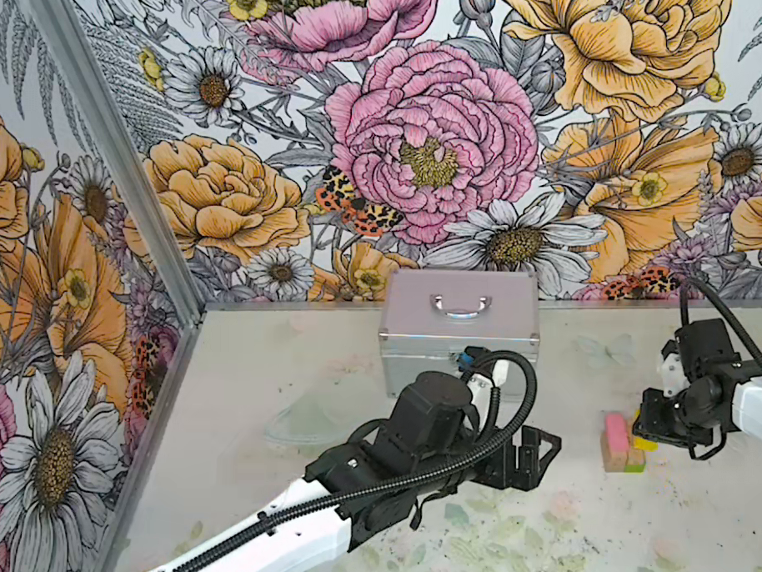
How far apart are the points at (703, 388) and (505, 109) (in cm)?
53.8
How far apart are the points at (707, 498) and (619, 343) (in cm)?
33.8
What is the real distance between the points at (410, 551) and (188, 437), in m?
0.433
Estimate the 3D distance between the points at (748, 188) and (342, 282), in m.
0.756
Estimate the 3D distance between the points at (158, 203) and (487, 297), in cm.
59.4
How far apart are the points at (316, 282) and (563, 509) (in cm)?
64.6
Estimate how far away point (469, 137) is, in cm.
101.0
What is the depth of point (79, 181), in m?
0.921
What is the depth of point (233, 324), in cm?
123.3
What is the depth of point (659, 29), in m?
0.888
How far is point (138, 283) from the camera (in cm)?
109.2
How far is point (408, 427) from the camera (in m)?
0.574
